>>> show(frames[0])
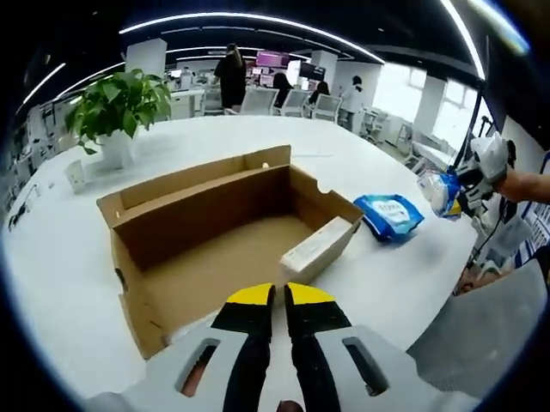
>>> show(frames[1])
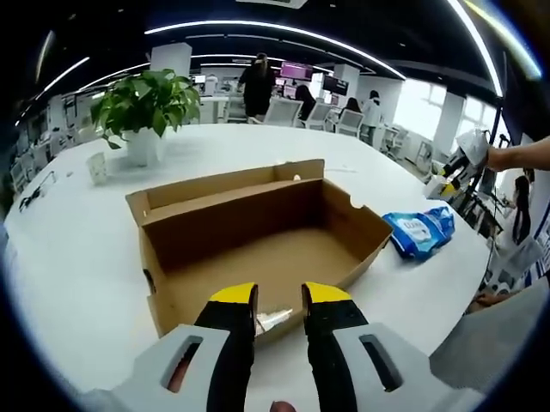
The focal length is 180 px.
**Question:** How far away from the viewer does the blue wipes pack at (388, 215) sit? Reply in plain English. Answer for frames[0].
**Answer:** Looking through the camera, the blue wipes pack at (388, 215) is about 323 mm away.

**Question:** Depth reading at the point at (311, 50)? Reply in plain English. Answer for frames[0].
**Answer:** The range from the camera to the point at (311, 50) is 4702 mm.

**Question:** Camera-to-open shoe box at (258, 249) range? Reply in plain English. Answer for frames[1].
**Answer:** The camera is separated from the open shoe box at (258, 249) by 273 mm.

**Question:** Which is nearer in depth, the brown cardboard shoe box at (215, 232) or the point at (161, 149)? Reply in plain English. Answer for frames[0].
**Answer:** Of the brown cardboard shoe box at (215, 232) and the point at (161, 149), the shallower in depth is the brown cardboard shoe box at (215, 232).

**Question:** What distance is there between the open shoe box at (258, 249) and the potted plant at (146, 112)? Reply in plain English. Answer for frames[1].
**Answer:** A straight line from the open shoe box at (258, 249) to the potted plant at (146, 112) would be 435 mm long.

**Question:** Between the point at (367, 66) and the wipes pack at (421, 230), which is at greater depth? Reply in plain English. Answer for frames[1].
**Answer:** Between the point at (367, 66) and the wipes pack at (421, 230), the greater distance from the camera belongs to the point at (367, 66).

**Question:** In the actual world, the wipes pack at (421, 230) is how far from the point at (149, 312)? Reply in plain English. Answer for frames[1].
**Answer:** A straight line from the wipes pack at (421, 230) to the point at (149, 312) would be 510 mm long.

